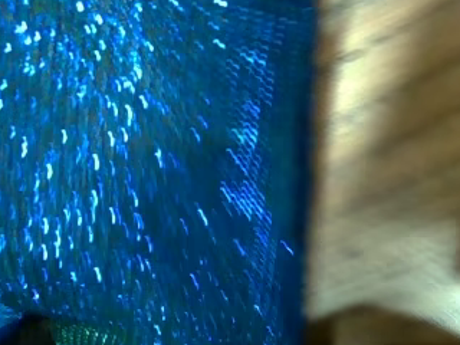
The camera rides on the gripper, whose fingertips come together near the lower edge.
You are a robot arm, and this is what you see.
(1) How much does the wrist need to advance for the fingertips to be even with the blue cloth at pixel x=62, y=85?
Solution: ~4.3 centimeters
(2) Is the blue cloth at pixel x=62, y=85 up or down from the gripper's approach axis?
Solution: up
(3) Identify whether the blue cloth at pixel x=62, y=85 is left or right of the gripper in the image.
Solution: left
